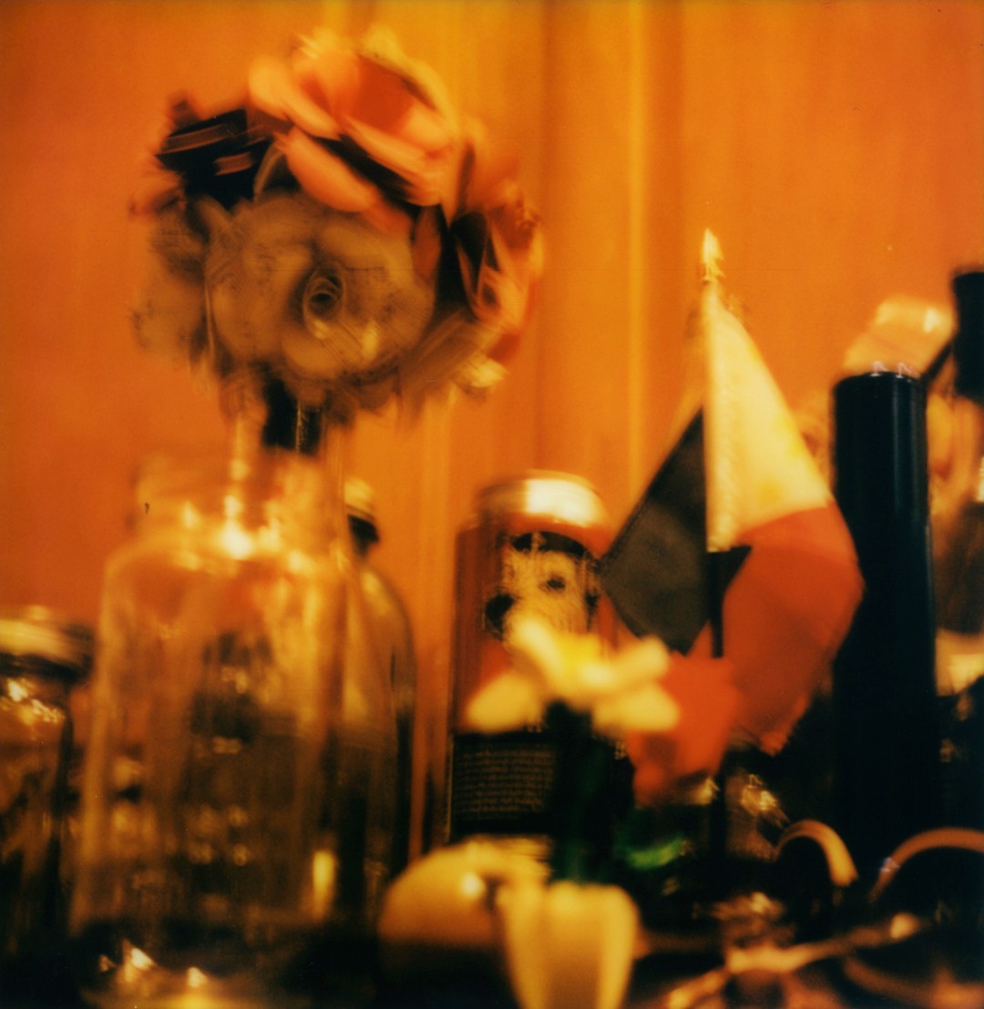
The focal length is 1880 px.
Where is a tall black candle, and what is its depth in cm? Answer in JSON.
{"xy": [886, 622], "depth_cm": 74.0}
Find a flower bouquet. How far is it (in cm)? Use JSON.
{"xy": [338, 234], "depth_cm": 79.8}
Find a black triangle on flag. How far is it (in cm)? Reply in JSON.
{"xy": [669, 552], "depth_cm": 77.8}
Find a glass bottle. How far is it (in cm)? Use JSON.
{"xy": [391, 659], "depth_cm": 82.3}
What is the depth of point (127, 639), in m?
0.729
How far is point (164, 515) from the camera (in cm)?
74.4
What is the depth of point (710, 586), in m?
0.769
